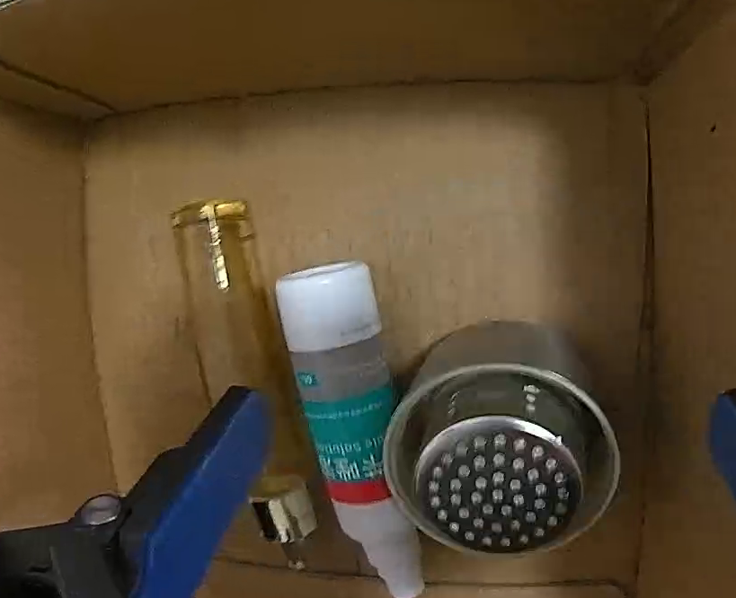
(1) Which is more close to camera, the point at (319,24) or the point at (308,206)?
A. the point at (308,206) B. the point at (319,24)
Solution: B
(2) Need the farther of the point at (296,400) and the point at (696,517) from the camera.
A. the point at (296,400) B. the point at (696,517)
Solution: A
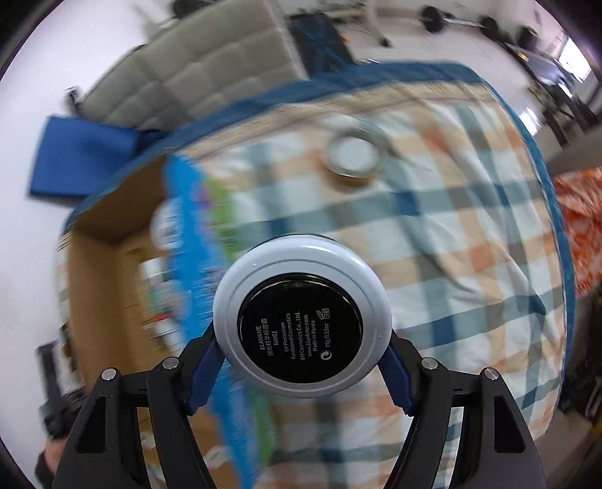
(3) Which is more close to camera, the point at (147,267) or the point at (460,239)?
A. the point at (460,239) B. the point at (147,267)
Solution: A
(4) Need the farther of the point at (407,74) and the point at (367,269) from the camera.
A. the point at (367,269) B. the point at (407,74)
Solution: B
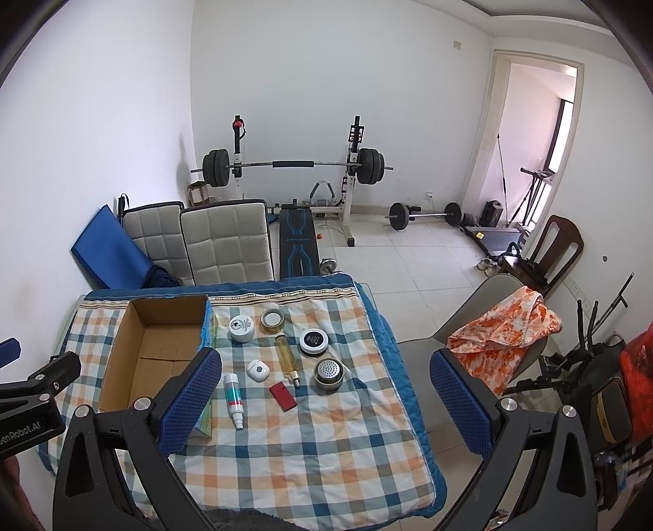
(5) Which is more close to camera, the point at (445,108) or the point at (164,243)?
A. the point at (445,108) B. the point at (164,243)
Solution: B
(6) Need the farther of the point at (511,347) and the point at (404,109) from the camera.
A. the point at (511,347) B. the point at (404,109)
Solution: B
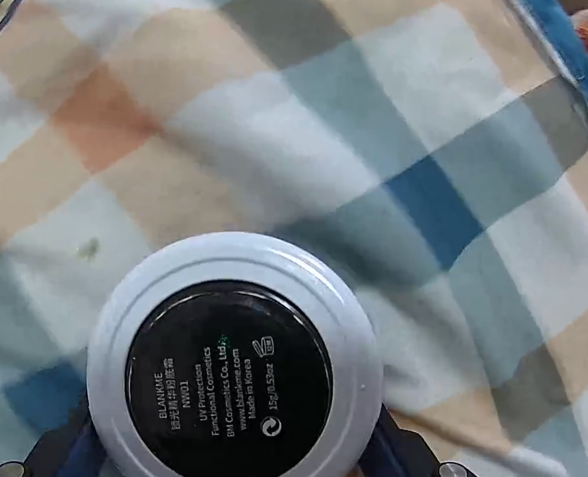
(7) Which is more close to camera, the point at (433,400) or the point at (333,424)?
A. the point at (333,424) B. the point at (433,400)
Solution: A
(8) Need the farther of the point at (217,258) and the point at (540,416) from the camera.
A. the point at (540,416) B. the point at (217,258)
Solution: A
